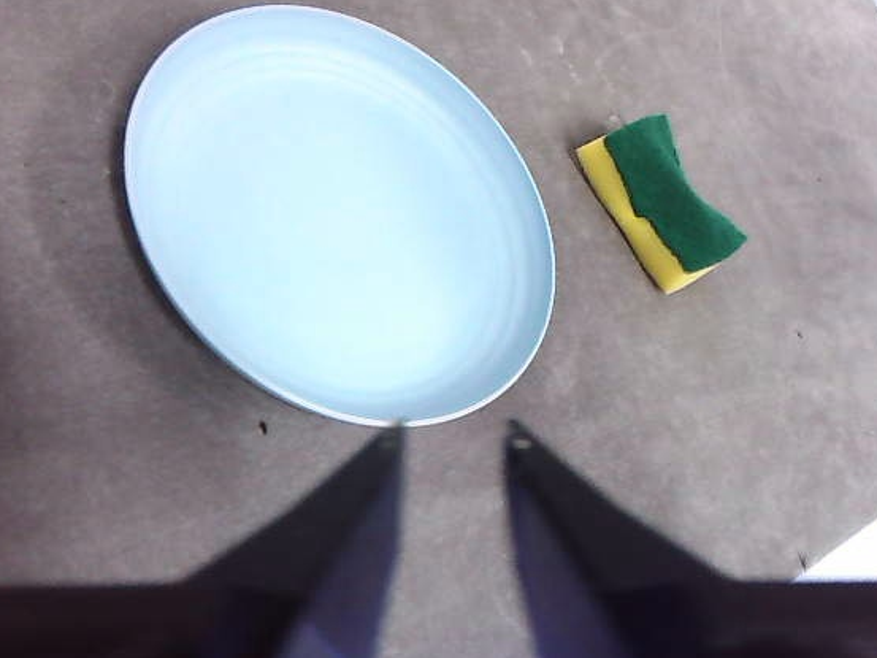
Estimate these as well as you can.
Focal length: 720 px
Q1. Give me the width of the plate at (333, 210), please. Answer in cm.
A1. 20.1 cm

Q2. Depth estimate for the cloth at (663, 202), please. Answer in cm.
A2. 43.5 cm

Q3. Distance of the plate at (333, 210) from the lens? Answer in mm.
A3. 329 mm

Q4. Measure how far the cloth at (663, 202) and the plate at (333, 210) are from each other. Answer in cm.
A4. 21.1 cm

